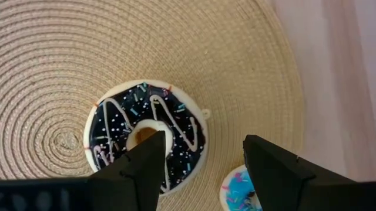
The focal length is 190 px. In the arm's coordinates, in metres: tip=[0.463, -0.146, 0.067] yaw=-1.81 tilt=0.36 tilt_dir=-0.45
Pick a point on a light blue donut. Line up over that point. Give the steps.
Light blue donut: pixel (238, 191)
Going straight down, the gripper lands at: (203, 136)
Gap right in the image ≈ 0.029 m
Gap up in the image ≈ -0.044 m
Image right, in the arm's axes = (cos(yaw), sin(yaw)) = (cos(-1.81), sin(-1.81)) = (-0.237, -0.972)
Image up, in the arm's axes = (-sin(yaw), cos(yaw)) = (0.972, -0.237)
Move = gap right × image right + gap up × image up = 0.029 × (-0.237, -0.972) + (-0.044) × (0.972, -0.237) = (-0.050, -0.018) m
Goal = tip + move = (0.463, -0.146) + (-0.050, -0.018) = (0.413, -0.164) m
Distance to move = √((-0.050)² + (-0.018)²) = 0.053 m
Lined up to begin with (within 0.02 m)? 0.053 ≥ 0.02, so no
